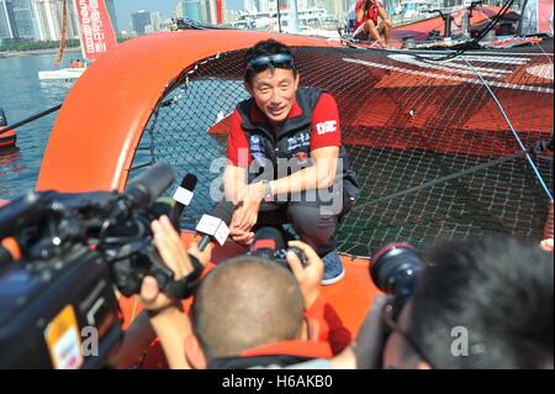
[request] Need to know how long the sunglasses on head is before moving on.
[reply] ~0.15 m
